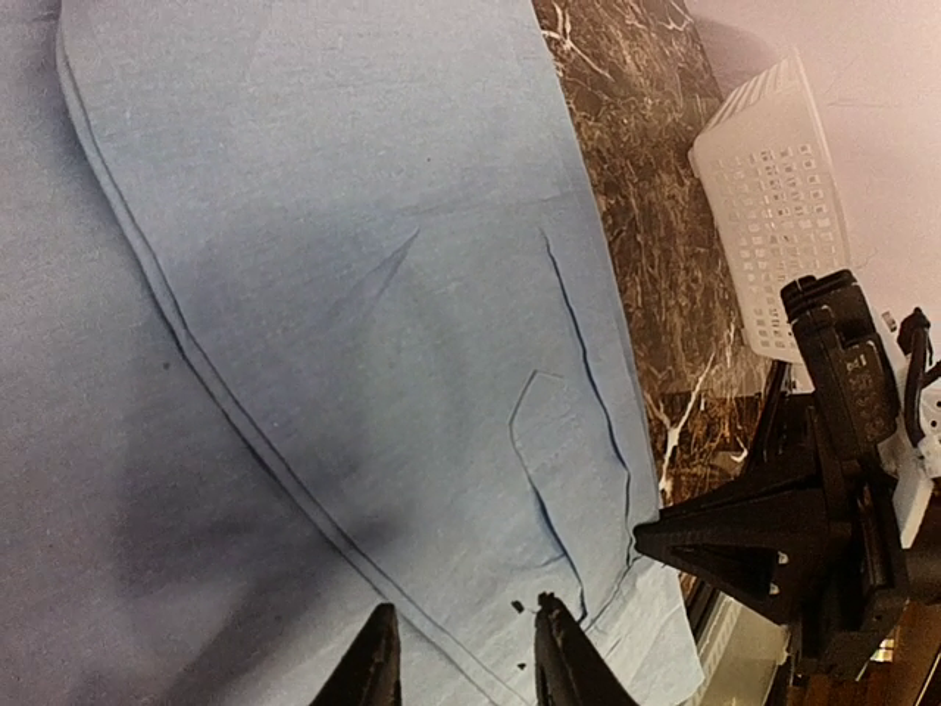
Estimate how much forward motion is left before the fingertips come level with the cloth @ (400, 324). Report lengths in centimeters. ~5.9 centimetres
Lateral offset, tool tip to the cloth @ (400, 324) in centimeters? 1.7 centimetres to the left
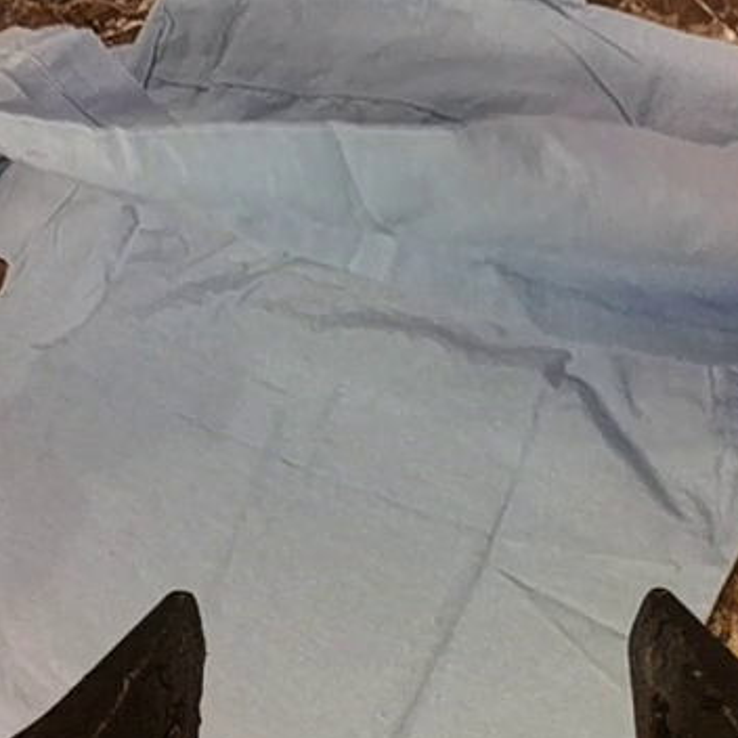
Estimate how much forward motion is left before the fingertips come level with the cloth @ (441, 296). Report lengths in centimeters. ~23.5 centimetres
Lateral offset, tool tip to the cloth @ (441, 296) in centimeters? 1.1 centimetres to the right
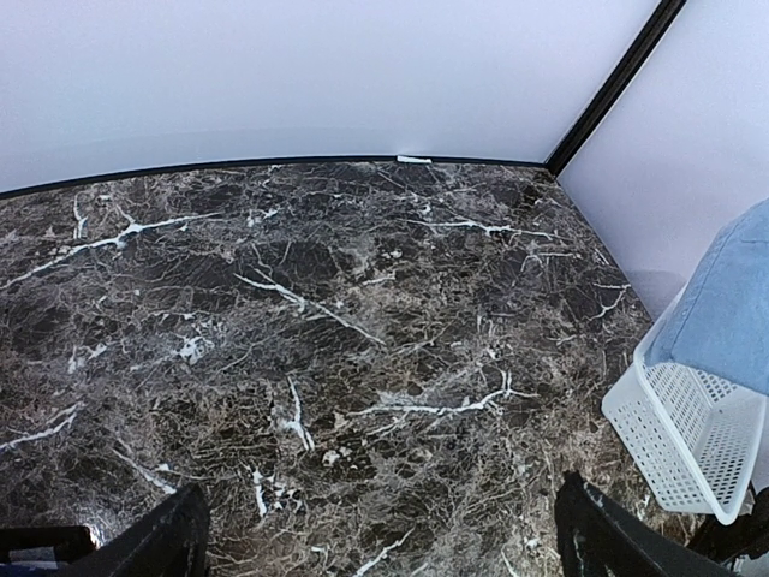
Estimate how much forward motion is left before the fingertips come level with the blue cloth @ (716, 329). Report lengths in centimeters. ~19.1 centimetres
Lateral offset, tool tip to the blue cloth @ (716, 329) in centimeters? 31.7 centimetres to the right
